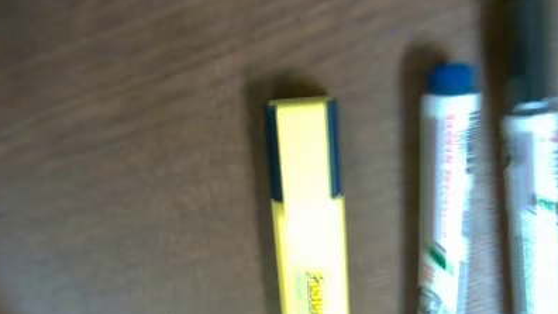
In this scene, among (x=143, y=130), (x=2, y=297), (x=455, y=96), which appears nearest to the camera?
(x=455, y=96)

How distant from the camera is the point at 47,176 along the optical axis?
171 millimetres

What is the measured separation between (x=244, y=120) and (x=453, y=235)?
8.3 cm

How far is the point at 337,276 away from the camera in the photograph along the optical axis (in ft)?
0.534

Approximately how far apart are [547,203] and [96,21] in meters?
0.161

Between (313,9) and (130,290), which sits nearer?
(313,9)

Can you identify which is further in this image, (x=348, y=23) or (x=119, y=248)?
(x=119, y=248)

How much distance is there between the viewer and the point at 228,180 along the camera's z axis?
0.551 ft

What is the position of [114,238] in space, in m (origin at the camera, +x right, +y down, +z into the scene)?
(-0.063, 0.032, 0.177)

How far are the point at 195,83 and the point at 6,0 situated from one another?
2.55 inches

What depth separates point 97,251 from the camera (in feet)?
0.587

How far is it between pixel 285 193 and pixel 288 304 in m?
0.046

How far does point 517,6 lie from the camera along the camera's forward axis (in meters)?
0.138

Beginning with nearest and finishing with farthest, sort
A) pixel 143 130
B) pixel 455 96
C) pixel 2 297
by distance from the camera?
pixel 455 96
pixel 143 130
pixel 2 297

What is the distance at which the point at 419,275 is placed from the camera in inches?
6.66

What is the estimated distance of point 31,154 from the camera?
16.8 centimetres

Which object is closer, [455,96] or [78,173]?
[455,96]

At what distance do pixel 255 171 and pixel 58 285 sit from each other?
0.095 meters

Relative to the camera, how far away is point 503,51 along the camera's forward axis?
0.150 meters

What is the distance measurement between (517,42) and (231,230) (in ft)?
0.381

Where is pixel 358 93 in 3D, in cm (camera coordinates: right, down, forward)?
(2.7, -2.1, 15.7)

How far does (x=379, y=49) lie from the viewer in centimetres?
15.2

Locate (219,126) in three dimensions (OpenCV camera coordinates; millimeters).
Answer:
(-21, -11, 162)
